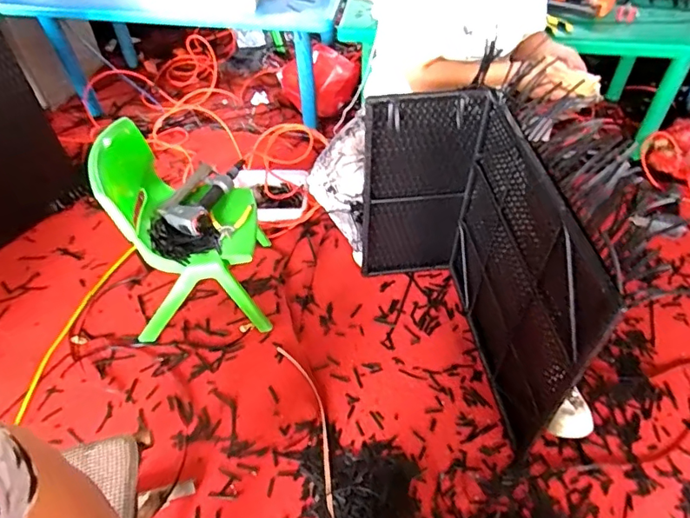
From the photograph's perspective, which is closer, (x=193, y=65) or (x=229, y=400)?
(x=229, y=400)

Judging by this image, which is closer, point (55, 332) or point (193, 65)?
point (55, 332)

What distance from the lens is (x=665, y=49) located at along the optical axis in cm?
161.8

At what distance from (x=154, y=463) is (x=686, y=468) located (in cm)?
124.8

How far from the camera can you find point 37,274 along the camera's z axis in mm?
1601

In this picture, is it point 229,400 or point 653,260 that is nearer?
point 229,400

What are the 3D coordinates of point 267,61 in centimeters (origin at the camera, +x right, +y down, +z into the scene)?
(-38.2, -97.2, 250.1)

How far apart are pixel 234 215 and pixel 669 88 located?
1.541 m

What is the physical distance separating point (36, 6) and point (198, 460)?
1.649 metres

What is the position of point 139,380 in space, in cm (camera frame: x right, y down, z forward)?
(-54.6, 32.2, 135.1)

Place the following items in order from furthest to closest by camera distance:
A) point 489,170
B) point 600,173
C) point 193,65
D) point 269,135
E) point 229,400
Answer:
point 193,65 → point 269,135 → point 229,400 → point 489,170 → point 600,173

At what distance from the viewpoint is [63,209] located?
5.841ft

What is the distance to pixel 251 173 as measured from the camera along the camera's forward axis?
179.1cm

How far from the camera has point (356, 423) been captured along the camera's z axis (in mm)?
1264

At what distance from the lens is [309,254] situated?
5.364ft

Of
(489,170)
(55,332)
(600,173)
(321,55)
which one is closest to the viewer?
(600,173)

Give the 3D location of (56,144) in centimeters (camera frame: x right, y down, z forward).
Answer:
(-112.2, -44.4, 197.5)

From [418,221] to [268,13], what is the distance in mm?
938

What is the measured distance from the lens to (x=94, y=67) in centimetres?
237.3

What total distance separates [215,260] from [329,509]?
63.5 centimetres

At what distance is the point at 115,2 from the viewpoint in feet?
6.123

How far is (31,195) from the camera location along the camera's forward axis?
2140 mm

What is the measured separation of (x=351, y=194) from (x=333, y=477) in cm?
68.4
